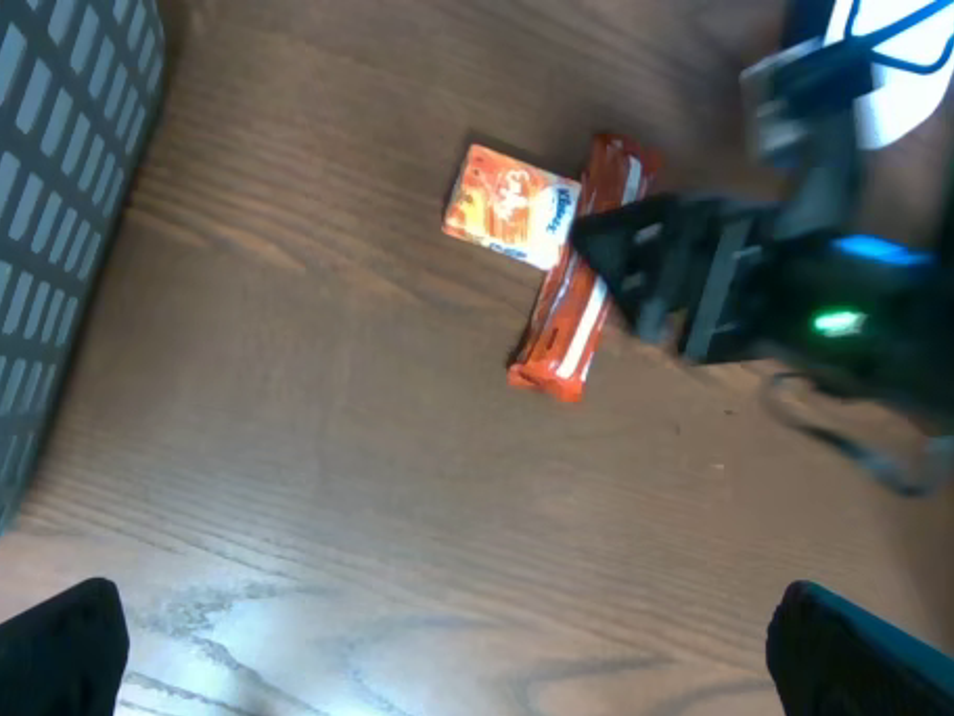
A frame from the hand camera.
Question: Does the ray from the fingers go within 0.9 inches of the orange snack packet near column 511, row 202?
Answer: no

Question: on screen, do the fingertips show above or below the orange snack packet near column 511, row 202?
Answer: below

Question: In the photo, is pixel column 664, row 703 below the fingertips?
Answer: yes

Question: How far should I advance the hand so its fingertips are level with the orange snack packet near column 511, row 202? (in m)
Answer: 0.351 meters

